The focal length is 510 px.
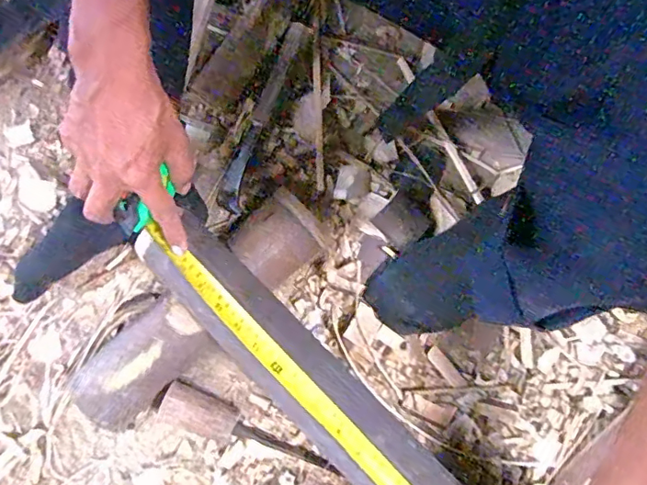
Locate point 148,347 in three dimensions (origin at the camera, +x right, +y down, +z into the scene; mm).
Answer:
(-176, 106, 516)

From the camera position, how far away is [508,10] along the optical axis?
505mm

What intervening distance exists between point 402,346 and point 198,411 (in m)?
0.224

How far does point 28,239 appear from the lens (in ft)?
2.023

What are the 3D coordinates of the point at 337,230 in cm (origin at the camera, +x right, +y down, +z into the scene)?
(1.7, -1.4, 59.6)

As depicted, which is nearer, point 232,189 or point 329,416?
point 329,416

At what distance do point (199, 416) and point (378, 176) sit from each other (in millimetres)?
325

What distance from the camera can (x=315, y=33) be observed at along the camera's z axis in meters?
0.630

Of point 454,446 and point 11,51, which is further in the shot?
point 11,51

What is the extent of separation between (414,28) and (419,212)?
8.29 inches

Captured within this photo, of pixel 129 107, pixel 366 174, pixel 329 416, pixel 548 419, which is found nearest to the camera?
pixel 129 107

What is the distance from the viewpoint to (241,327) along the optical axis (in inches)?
18.67

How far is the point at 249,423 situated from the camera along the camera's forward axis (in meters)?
0.548

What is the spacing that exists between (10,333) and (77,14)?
0.383 metres

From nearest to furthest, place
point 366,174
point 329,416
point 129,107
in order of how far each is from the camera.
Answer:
point 129,107 → point 329,416 → point 366,174

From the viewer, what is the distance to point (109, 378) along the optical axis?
0.509 m

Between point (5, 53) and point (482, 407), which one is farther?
point (5, 53)

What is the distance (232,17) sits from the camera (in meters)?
0.616

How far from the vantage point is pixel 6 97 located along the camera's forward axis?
2.155ft

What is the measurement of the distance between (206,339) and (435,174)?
319 mm

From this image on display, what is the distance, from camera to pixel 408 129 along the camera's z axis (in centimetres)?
61.4

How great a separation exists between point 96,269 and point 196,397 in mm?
199

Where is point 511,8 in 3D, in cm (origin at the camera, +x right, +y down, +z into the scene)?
(18.3, -22.8, 50.1)
